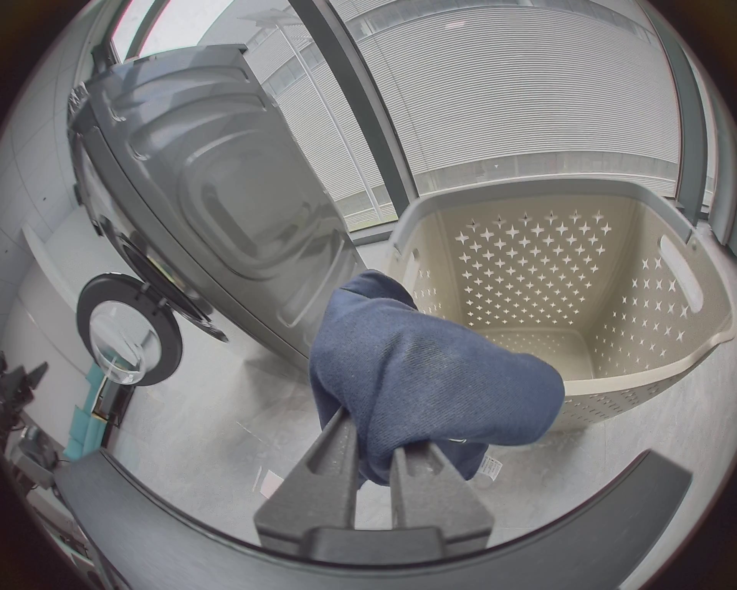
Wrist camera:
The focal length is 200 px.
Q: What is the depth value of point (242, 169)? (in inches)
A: I'd estimate 10.9 in.
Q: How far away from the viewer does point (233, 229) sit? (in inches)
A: It's 10.7 in away.
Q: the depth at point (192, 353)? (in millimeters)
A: 1080 mm, roughly.
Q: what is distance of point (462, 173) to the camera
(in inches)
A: Roughly 26.6 in.
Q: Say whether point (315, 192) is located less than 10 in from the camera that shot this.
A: nope
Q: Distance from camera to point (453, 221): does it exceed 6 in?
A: yep
